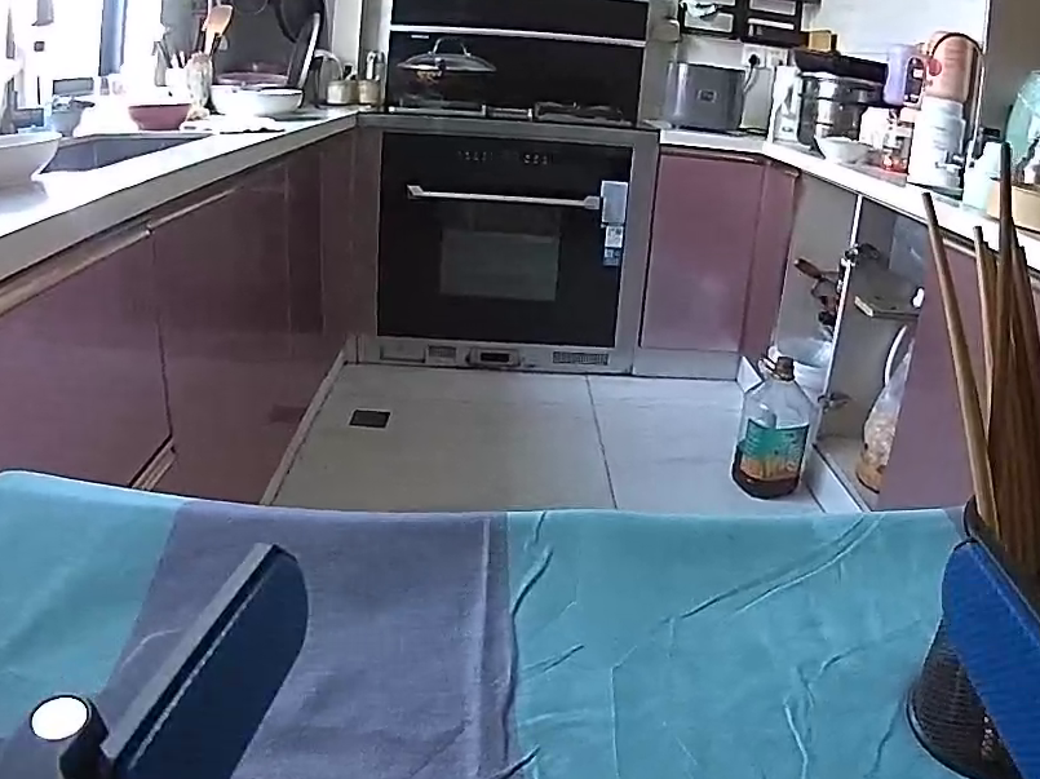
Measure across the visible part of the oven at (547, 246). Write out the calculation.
Actual size ≈ 82.0 cm
Edges: (379, 236), (645, 252)
Size in pixels = √((645 − 379)² + (252 − 236)²) = 266 px
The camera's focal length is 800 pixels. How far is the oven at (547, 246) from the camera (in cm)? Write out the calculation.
Depth = focal length × actual size / size in pixels = 800 × 82.0 / 266 = 246.6 cm
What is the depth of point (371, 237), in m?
2.311
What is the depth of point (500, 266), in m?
2.409
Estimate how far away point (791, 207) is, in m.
2.255
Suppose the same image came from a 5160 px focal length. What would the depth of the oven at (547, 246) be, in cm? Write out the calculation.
Depth = focal length × actual size / size in pixels = 5160 × 82.0 / 266 = 1590.7 cm
